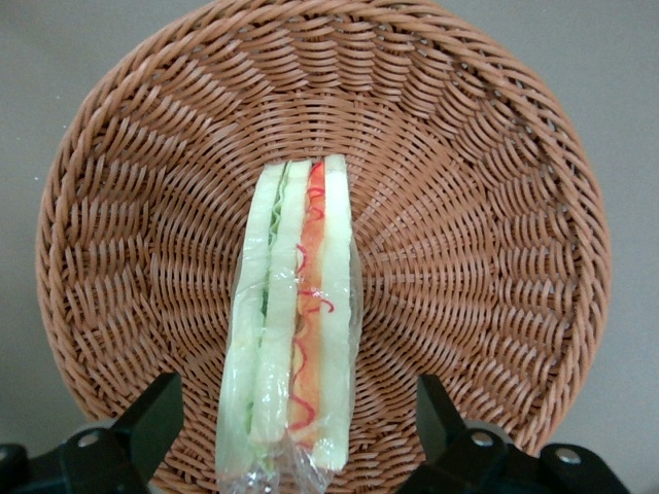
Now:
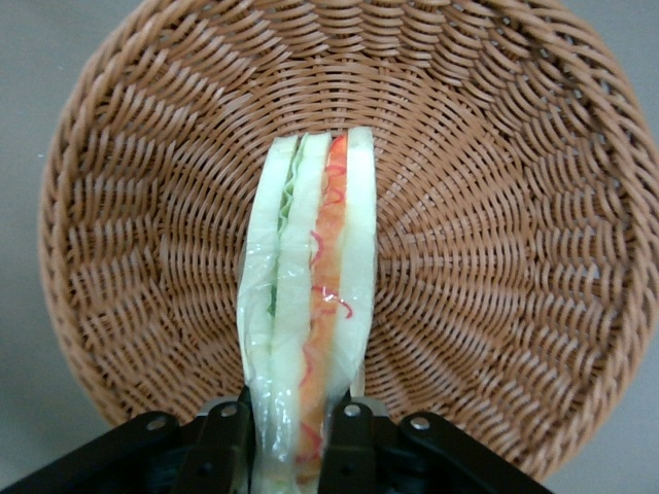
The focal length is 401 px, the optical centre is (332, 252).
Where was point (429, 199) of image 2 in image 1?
[401, 220]
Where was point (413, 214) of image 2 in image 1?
[386, 234]
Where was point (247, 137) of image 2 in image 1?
[233, 163]
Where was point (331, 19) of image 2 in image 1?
[309, 59]
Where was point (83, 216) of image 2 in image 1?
[79, 237]
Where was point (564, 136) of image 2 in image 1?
[519, 165]
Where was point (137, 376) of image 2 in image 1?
[127, 387]
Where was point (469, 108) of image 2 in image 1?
[436, 138]
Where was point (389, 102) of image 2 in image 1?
[364, 132]
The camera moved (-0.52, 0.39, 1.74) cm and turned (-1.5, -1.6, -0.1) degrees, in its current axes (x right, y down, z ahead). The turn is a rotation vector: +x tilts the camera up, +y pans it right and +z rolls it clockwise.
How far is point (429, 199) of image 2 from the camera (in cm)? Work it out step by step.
In image 1: (401, 220)
Lens distortion: small
With the camera's turn undone = (401, 220) rotated by (1.5, 1.6, 0.1) degrees = (413, 209)
Parallax in x = 413 - 429 = -16 px
Pixels from centre = 413 - 332 = 81 px
Depth = (focal length · move right - pixels from centre · move ahead) / parallax = (401 · (-0.52) - 81 · 1.74) / (-16) = (-208.52 - 140.94) / (-16) = -349.46 / (-16) = 21.8 cm
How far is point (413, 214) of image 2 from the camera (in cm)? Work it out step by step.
In image 1: (386, 234)
Lens distortion: small
With the camera's turn undone = (386, 234) rotated by (1.5, 1.6, 0.1) degrees = (398, 223)
Parallax in x = 398 - 413 = -15 px
Pixels from centre = 398 - 332 = 66 px
Depth = (focal length · move right - pixels from centre · move ahead) / parallax = (401 · (-0.52) - 66 · 1.74) / (-15) = (-208.52 - 114.84) / (-15) = -323.36 / (-15) = 21.6 cm
